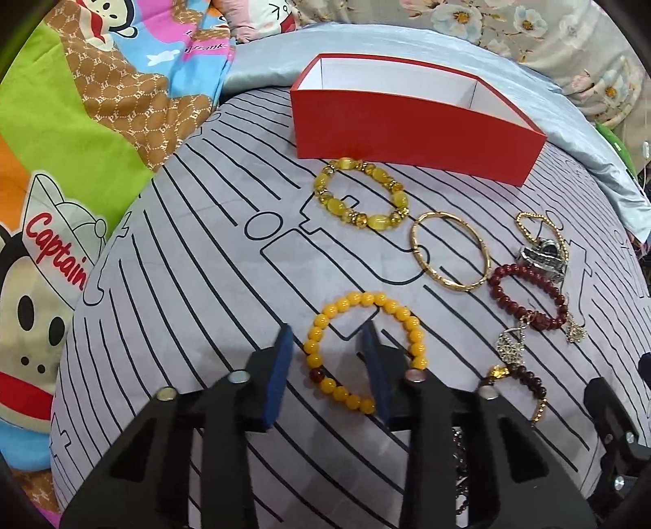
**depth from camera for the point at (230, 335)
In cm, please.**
Around 12.5cm

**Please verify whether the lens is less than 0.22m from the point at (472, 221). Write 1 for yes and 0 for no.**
1

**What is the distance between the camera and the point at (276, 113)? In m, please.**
Around 0.263m

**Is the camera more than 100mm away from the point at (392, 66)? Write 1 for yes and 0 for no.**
1

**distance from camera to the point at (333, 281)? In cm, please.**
Around 14.2cm

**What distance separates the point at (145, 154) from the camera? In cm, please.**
Around 25.1cm

